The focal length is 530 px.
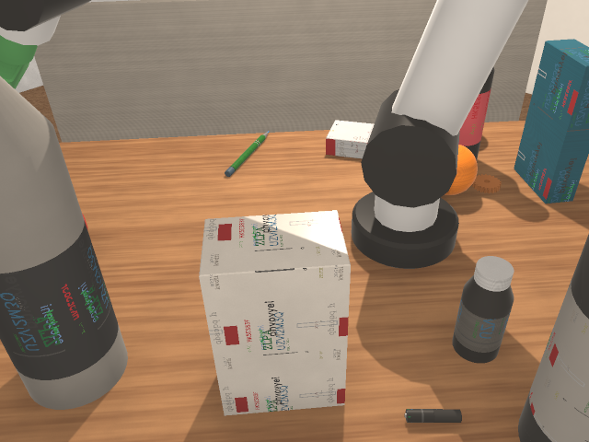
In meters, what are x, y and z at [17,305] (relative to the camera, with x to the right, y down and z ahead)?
(-0.198, 0.060, 0.384)

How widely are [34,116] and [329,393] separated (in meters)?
0.303

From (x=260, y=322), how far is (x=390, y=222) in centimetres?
25.1

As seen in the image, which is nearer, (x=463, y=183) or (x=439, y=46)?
(x=439, y=46)

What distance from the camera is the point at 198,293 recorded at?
0.568 metres

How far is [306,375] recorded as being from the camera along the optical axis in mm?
423

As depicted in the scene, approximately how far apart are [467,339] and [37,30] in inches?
20.74

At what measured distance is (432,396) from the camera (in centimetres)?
45.6

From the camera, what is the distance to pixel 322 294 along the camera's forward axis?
0.372 meters

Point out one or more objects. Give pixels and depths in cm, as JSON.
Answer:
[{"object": "pen", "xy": [246, 155], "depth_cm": 78.9}, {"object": "gear", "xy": [487, 183], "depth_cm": 70.9}, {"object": "box", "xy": [563, 118], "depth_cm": 62.3}, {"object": "battery", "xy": [433, 415], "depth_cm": 43.0}]

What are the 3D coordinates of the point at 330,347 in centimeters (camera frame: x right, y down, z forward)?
(2.8, 9.7, 40.6)

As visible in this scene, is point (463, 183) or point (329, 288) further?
point (463, 183)

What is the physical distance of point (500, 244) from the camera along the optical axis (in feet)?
2.026

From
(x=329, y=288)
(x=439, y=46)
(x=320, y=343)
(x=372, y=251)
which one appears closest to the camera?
(x=329, y=288)

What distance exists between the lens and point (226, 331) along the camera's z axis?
387 mm

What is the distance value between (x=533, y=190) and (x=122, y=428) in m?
0.571

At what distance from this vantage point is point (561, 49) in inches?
24.32

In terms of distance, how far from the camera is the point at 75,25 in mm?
1057
